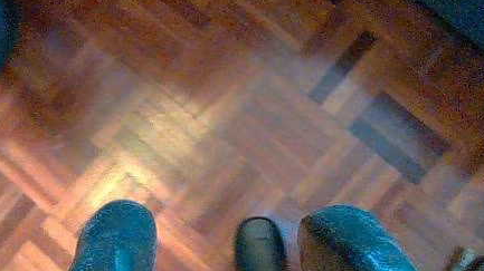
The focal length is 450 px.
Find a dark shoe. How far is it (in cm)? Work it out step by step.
Position in the image: (261, 257)
Opposite edges: (236, 262), (285, 256)
Span in the image = sqrt((285 - 236)^2 + (262 - 256)^2) = 49 px
Actual span: about 7.0 cm
Distance from the camera = focal length * actual span / span in the image = 450 * 7.0 / 49 = 64.3 cm
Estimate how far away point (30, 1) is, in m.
0.683
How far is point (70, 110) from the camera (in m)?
0.677
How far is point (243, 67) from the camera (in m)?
0.660
